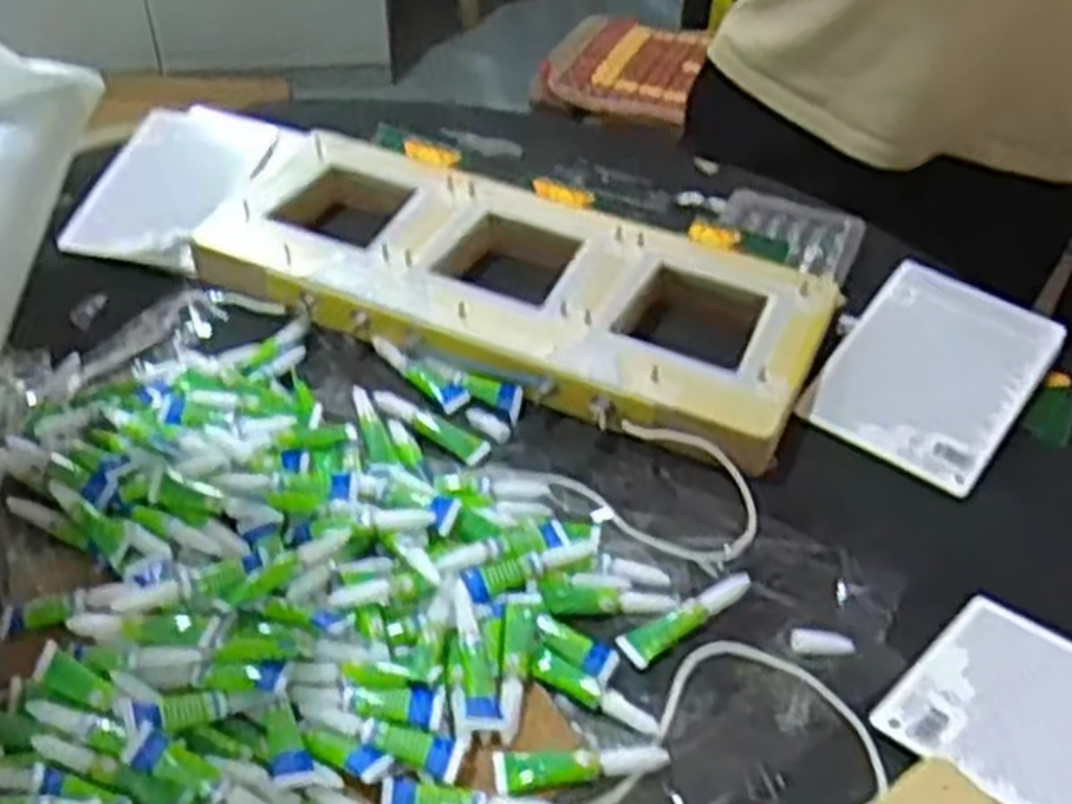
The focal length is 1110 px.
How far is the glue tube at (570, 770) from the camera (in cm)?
53.5
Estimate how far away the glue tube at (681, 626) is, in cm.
60.3
